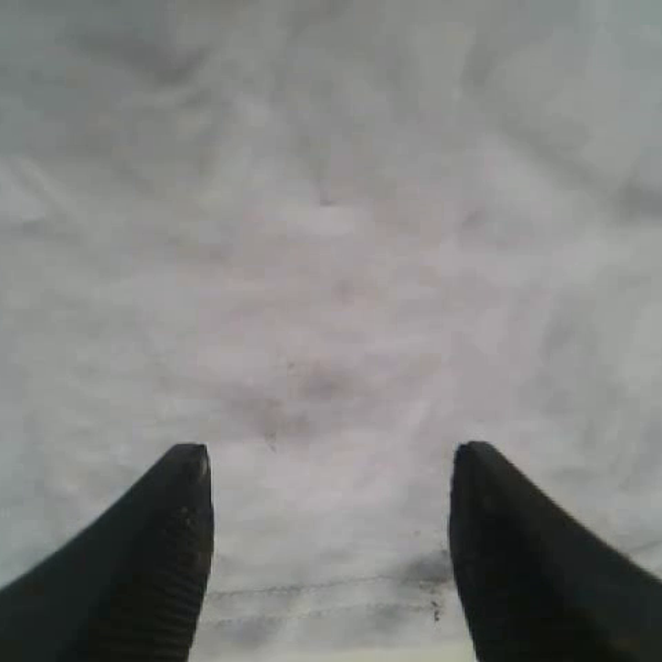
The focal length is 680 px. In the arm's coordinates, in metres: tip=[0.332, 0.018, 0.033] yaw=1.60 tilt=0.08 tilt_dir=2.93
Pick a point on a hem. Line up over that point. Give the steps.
Hem: at (345, 596)
Going straight down, the gripper lands at: (329, 388)
Gap right in the image: about 0.006 m
Gap up in the image: about -0.058 m
Image right, in the arm's axes = (cos(yaw), sin(yaw)) = (cos(1.60), sin(1.60)) = (-0.029, 1.000)
Image up, in the arm's axes = (-sin(yaw), cos(yaw)) = (-1.000, -0.029)
Move = gap right * image right + gap up * image up = 0.006 * (-0.029, 1.000) + (-0.058) * (-1.000, -0.029) = (0.058, 0.008) m
Goal = tip + move = (0.332, 0.018) + (0.058, 0.008) = (0.390, 0.026) m
Distance to move = sqrt(0.058^2 + 0.008^2) = 0.059 m
Lined up to begin with (within 0.02 m)? 0.059 >= 0.02, so no
